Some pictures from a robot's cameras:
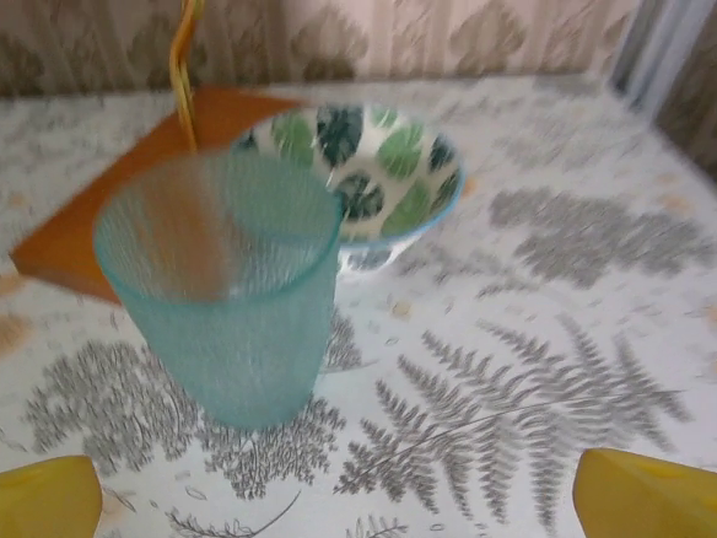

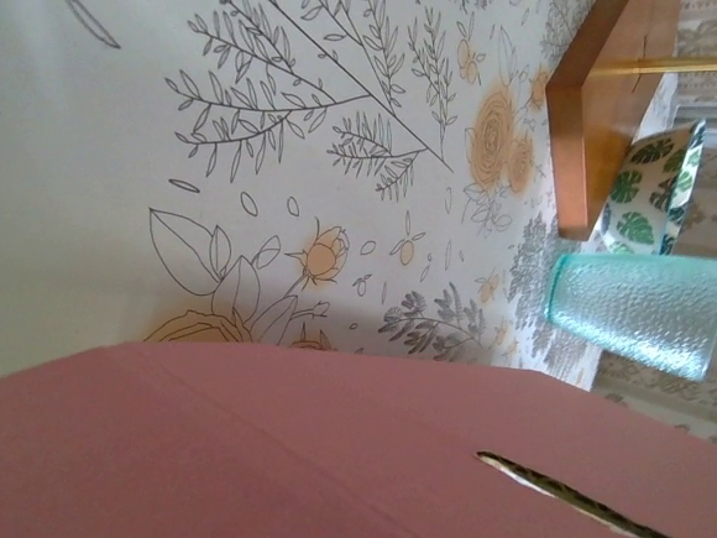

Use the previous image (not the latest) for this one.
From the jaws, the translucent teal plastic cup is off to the left as seen in the photo.
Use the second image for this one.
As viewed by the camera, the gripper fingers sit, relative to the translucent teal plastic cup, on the left.
